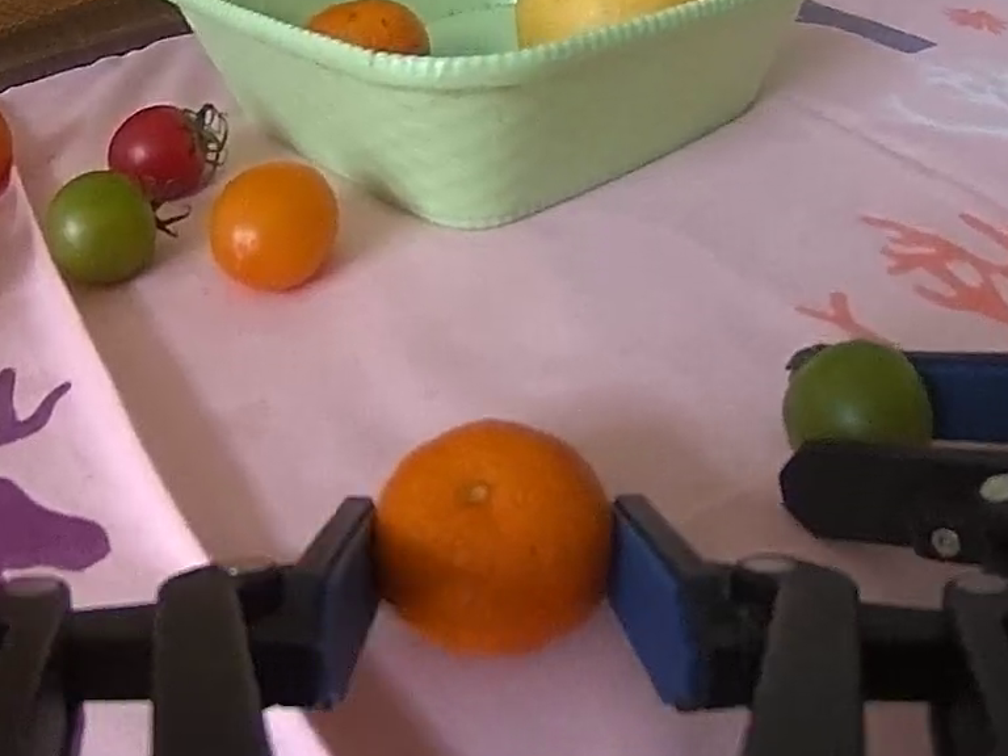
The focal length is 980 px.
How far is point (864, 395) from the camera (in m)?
0.17
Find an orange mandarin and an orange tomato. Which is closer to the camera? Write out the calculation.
Orange mandarin: at (494, 536), depth ≈ 13.4 cm
Orange tomato: at (273, 226), depth ≈ 22.2 cm
Depths: 13.4 < 22.2
Closer: orange mandarin
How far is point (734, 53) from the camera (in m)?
0.27
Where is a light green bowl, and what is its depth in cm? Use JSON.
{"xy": [483, 145], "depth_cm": 22.8}
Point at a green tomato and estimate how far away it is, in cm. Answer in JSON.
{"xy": [103, 226], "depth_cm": 22.6}
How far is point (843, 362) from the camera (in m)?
0.18
